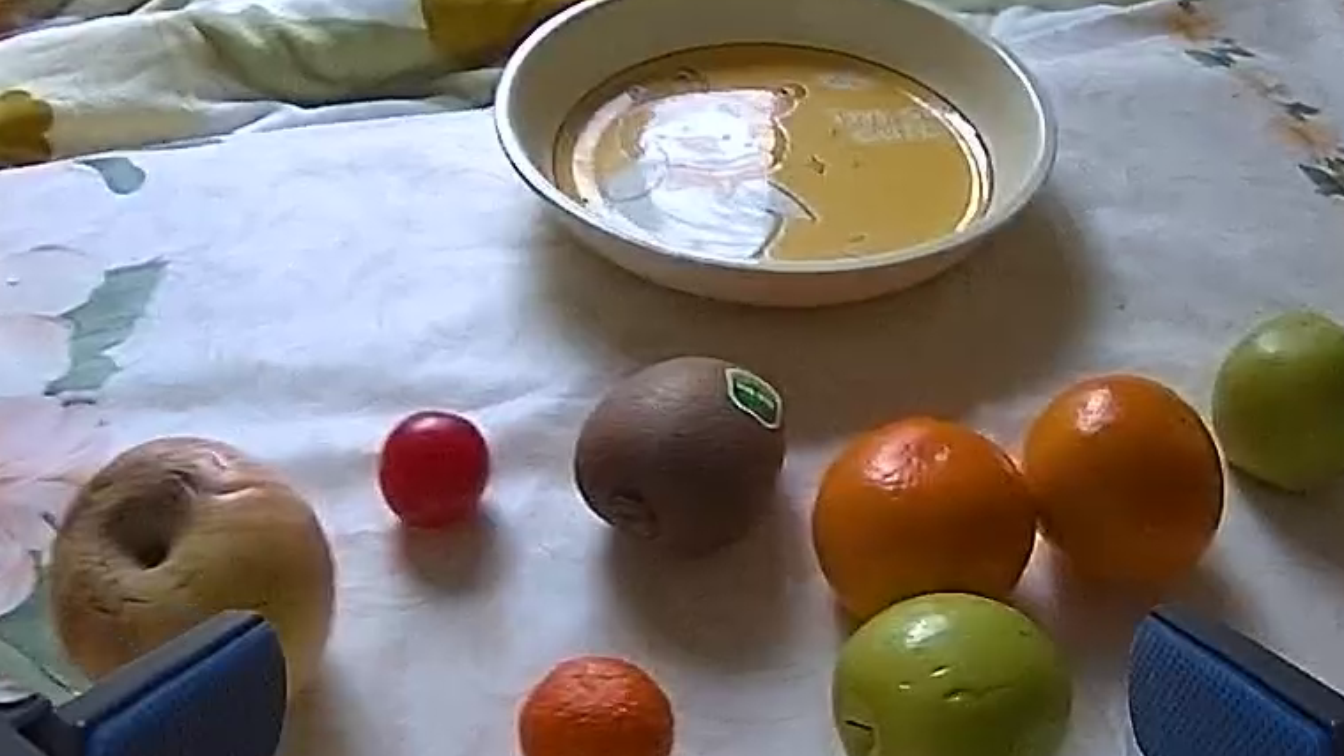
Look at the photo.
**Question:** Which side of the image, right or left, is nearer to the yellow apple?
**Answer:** Left

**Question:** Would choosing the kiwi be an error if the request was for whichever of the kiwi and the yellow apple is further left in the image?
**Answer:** Yes

